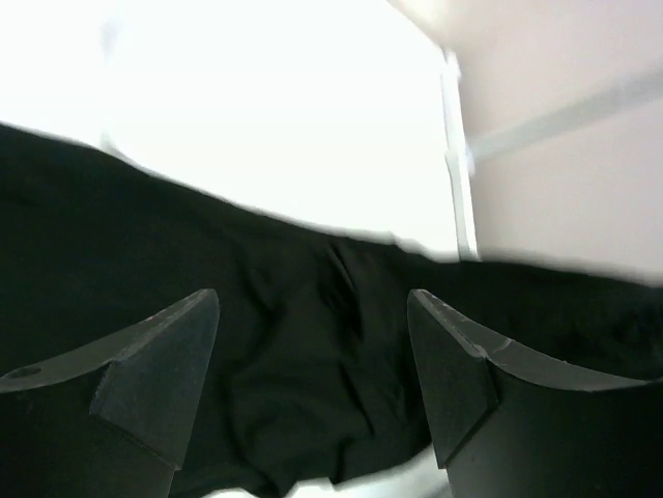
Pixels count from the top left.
depth of the spot at (359, 137)
Measure in centimeters.
Answer: 52.1 cm.
Need depth of the spot at (346, 393) from the camera. Measure in centimeters.
Answer: 39.2 cm.
What's the spatial distance between the spot at (542, 437) and the spot at (362, 410) in centimeters?
Answer: 36.2 cm.
What's the distance to the spot at (362, 410) from the camera position in centimeters?
Answer: 40.0 cm.
how far away is the spot at (63, 66) from the camera in this shot
Measure in centimeters.
Answer: 27.6 cm.
Need to know how much deeper the spot at (502, 239) is than the spot at (542, 437). Measure in centimeters.
Answer: 68.8 cm.
The spot at (49, 149) from the spot at (359, 137), distance in centimeters?
Answer: 35.0 cm.
Tell me how far into the scene the spot at (49, 149) sits, measured from the camera. Measure in centimeters.
Answer: 25.9 cm.
